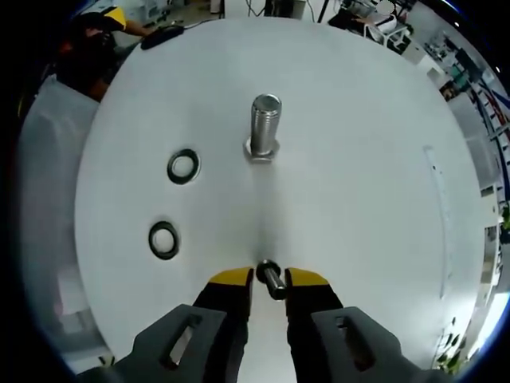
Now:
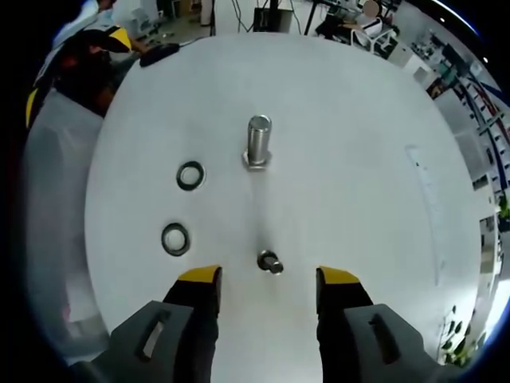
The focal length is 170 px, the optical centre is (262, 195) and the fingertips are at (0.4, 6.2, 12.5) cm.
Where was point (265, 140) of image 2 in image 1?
[273, 126]
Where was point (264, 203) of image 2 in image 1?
[268, 202]
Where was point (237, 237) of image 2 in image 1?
[235, 241]
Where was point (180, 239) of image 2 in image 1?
[168, 240]
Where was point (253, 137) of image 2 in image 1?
[258, 121]
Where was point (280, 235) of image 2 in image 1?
[285, 241]
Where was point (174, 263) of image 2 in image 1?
[163, 267]
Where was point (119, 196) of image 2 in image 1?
[107, 187]
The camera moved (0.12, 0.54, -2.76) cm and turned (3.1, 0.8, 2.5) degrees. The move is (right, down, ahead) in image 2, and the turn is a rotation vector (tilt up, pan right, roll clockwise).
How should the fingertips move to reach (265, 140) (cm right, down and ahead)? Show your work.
Match in image 1: (273, 126)
Lens distortion: small
Corrected for the turn = (273, 126) rotated by (-3.1, -0.8, -2.5) degrees = (268, 136)
Shift in y = 136 - 140 = -4 px, too small to triangulate
Depth ≈ 13.9 cm
Right of the camera ≈ 0.3 cm
Down from the camera ≈ -4.7 cm
From the fingertips = (right, down, depth) - fingertips = (0.3, -4.7, 13.9) - (0.4, 6.2, 12.5) = (-0.1, -10.9, 1.4) cm
Would the fingertips close on that exact spot? no
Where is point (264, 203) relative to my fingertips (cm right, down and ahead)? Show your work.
Match in image 1: (268, 202)
Lens distortion: small
Corrected for the turn = (268, 202) rotated by (-3.1, -0.8, -2.5) degrees = (266, 211)
Shift in y = 211 - 203 = 8 px, too small to triangulate
Depth ≈ 17.5 cm
Right of the camera = (x - centre x) · depth / focal length = (264 - 262) · 17.5 / 170 = 0.2 cm
Down from the camera = (y - centre y) · depth / focal length = (203 - 195) · 17.5 / 170 = 0.8 cm
From the fingertips = (right, down, depth) - fingertips = (0.2, 0.8, 17.5) - (0.4, 6.2, 12.5) = (-0.2, -5.4, 5.0) cm
Would the fingertips close on that exact spot? no
